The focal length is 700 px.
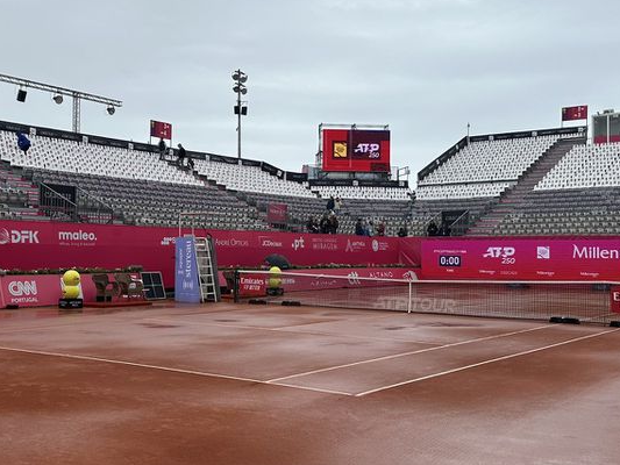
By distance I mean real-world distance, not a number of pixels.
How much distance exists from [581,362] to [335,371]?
16.7 ft

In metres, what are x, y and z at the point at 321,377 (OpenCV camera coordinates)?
(0.18, 2.35, 11.47)

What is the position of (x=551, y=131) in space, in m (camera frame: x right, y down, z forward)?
(22.24, -9.31, 66.69)

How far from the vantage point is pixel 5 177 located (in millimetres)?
35803

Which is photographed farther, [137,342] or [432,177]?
[432,177]

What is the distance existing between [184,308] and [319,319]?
20.6 ft

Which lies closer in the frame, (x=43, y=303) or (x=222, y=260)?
(x=43, y=303)

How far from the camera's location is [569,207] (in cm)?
4942

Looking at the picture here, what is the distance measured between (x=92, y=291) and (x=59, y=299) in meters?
1.67

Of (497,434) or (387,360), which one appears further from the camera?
(387,360)

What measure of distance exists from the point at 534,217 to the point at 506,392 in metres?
39.7

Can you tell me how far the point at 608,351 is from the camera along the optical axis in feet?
50.9

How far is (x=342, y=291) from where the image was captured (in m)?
35.7

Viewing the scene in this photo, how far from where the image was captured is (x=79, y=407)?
8964mm

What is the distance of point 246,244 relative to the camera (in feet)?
122

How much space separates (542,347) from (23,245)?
20.3m

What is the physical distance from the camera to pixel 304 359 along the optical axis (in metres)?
13.3

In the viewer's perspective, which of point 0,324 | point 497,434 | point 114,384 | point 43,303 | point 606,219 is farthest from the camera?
point 606,219

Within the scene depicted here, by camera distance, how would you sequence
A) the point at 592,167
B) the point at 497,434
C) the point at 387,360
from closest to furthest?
the point at 497,434 → the point at 387,360 → the point at 592,167

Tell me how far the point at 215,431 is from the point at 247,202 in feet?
141

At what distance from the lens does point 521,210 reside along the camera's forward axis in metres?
51.2

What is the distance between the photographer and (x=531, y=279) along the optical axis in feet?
124

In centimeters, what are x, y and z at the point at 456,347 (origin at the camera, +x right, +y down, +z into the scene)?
(317, 250, 1563)
